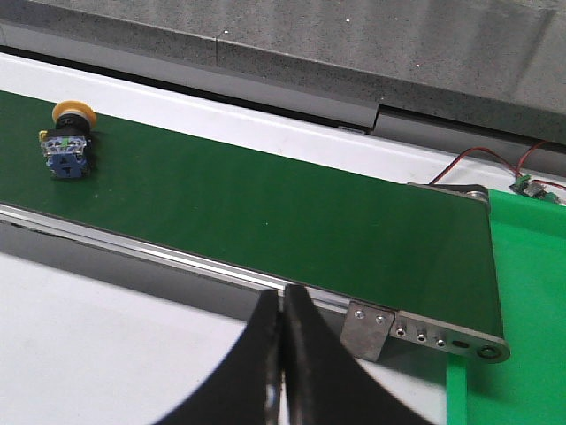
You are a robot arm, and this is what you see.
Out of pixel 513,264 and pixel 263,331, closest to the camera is pixel 263,331.
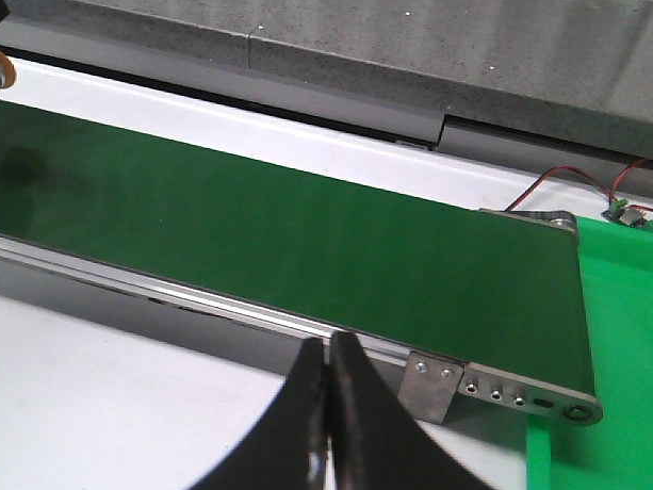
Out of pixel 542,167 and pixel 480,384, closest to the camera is pixel 480,384.
